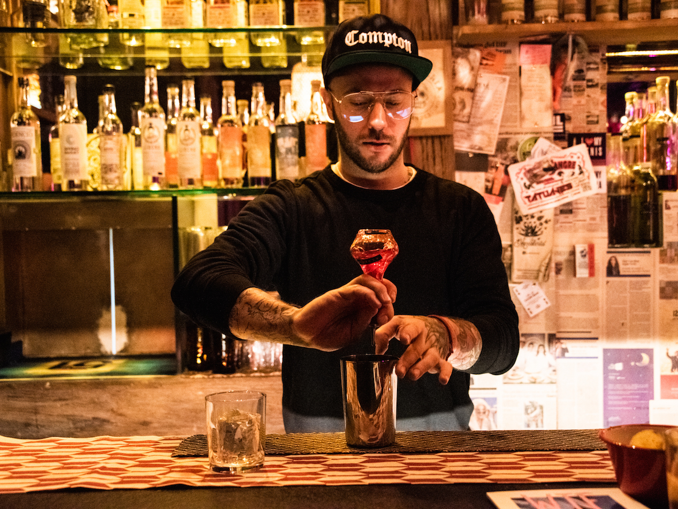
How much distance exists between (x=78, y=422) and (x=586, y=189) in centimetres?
186

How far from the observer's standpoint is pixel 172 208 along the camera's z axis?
230cm

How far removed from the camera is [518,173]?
2.17 metres

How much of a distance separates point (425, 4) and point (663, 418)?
1634mm

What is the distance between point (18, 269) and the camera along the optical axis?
241 cm

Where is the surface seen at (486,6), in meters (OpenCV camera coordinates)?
(0.49, -0.83, 2.11)

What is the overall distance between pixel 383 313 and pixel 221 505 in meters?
0.42

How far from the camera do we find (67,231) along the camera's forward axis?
2427 millimetres

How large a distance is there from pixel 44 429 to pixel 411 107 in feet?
5.09

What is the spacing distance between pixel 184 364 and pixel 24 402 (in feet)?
1.68

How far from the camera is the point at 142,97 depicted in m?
2.42

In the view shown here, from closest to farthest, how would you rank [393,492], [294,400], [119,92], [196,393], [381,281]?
[393,492] → [381,281] → [294,400] → [196,393] → [119,92]

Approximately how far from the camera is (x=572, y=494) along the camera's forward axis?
0.82 meters

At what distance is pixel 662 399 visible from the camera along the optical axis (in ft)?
7.20

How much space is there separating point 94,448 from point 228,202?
124 centimetres

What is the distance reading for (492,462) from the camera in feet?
3.22

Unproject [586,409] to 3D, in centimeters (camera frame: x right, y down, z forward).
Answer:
(86, 54, 219)

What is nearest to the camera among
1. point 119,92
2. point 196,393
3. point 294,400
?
point 294,400

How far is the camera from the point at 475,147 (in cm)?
217

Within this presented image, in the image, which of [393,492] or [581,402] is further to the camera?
[581,402]

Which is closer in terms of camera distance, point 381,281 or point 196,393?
point 381,281

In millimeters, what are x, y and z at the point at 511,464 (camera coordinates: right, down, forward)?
(264, 322, 965)

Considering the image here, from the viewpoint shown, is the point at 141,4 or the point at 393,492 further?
the point at 141,4
